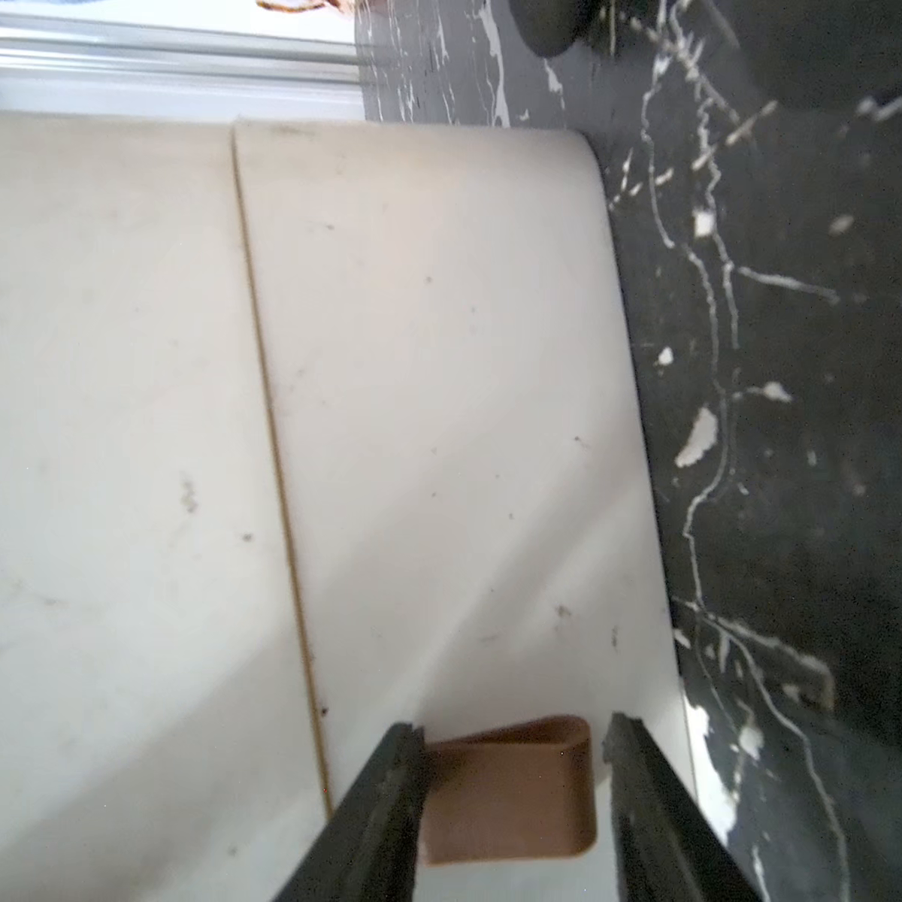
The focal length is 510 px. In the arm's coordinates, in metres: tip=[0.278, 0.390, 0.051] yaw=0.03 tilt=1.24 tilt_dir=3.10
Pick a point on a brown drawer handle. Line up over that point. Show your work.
Brown drawer handle: at (511, 790)
Going straight down, the gripper lands at: (521, 745)
Error right in the picture ≈ 0.007 m
Error up in the picture ≈ 0.001 m
Picture right, in the arm's axes = (cos(yaw), sin(yaw)) = (cos(0.03), sin(0.03)) = (1.000, 0.030)
Picture up, in the arm's axes = (-sin(yaw), cos(yaw)) = (-0.030, 1.000)
Move = error right · picture right + error up · picture up = 0.007 · (1.000, 0.030) + 0.001 · (-0.030, 1.000) = (0.007, 0.001) m
Goal = tip + move = (0.278, 0.390) + (0.007, 0.001) = (0.285, 0.391) m
Distance to move = √(0.007² + 0.001²) = 0.007 m
Already lined up (within 0.02 m)? 0.007 < 0.02, so yes
